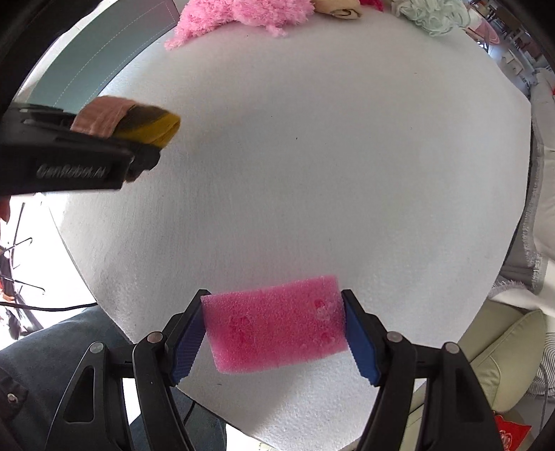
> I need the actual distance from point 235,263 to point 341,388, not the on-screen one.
About 15.0 centimeters.
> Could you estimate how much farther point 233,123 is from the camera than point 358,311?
About 7.4 centimeters.
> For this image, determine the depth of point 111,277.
About 16.2 centimeters.
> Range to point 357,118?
About 16.4 centimeters.
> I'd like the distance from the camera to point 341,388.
About 15.2 centimeters.
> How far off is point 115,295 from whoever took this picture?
About 16.1 centimeters.
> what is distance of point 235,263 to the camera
About 16.1 centimeters.
